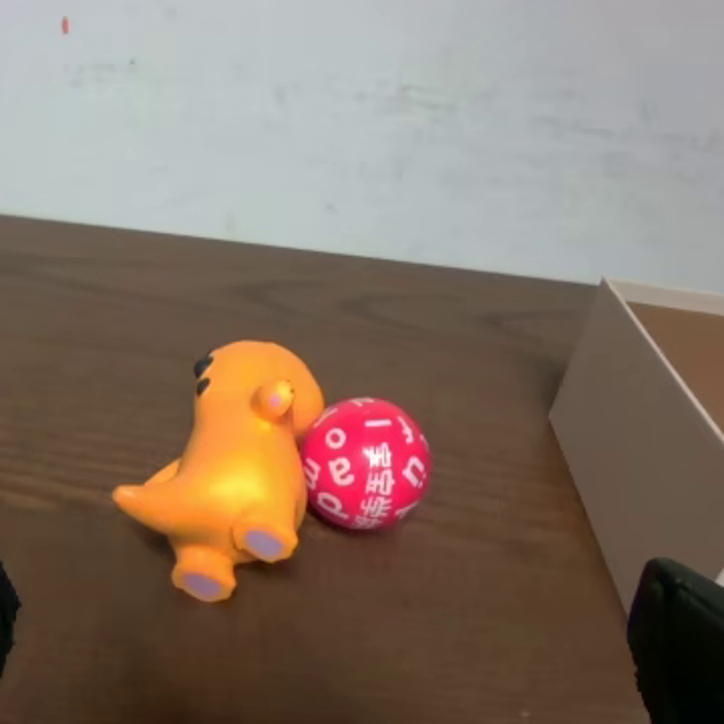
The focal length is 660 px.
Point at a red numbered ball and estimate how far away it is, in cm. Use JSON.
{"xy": [367, 451], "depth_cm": 29.2}
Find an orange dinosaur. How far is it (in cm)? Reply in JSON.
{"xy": [222, 501], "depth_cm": 25.3}
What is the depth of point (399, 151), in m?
0.56
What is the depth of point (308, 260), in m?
0.60
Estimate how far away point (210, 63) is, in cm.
52.7
